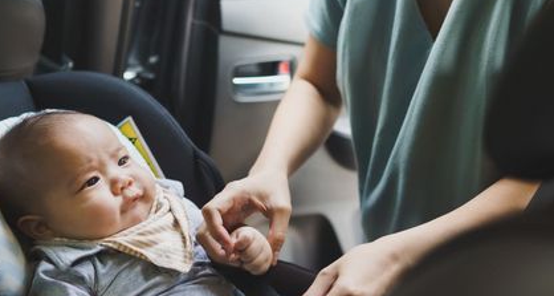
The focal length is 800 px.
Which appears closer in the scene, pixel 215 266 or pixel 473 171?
pixel 473 171

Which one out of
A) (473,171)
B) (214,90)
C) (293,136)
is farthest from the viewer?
(214,90)

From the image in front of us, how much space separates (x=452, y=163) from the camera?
1008mm

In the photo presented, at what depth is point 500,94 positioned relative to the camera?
0.35m

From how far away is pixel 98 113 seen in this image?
1.30m

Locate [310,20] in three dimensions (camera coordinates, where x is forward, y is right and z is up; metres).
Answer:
(1.19, 0.05, 0.19)

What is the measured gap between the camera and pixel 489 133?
14.2 inches

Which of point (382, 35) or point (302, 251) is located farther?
point (302, 251)

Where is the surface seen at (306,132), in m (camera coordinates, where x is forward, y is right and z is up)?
(1.15, 0.04, 0.02)

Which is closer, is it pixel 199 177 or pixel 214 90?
pixel 199 177

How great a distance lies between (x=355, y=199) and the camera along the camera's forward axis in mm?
2075

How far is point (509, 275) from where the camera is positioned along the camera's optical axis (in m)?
0.33

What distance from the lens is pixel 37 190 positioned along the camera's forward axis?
1109mm

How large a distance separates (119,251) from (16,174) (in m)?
0.18

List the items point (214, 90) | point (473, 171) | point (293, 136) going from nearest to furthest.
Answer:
point (473, 171) → point (293, 136) → point (214, 90)

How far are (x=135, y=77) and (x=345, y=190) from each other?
1.98ft

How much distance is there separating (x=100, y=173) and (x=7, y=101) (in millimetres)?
224

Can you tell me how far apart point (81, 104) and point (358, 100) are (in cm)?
47

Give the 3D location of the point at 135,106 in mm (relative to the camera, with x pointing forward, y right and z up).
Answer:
(1305, -228, 66)

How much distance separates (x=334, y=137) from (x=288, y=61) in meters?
0.22

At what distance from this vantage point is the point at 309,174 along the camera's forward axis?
2.05 metres

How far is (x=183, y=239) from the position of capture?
1193 mm

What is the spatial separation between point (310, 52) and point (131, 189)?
0.33m
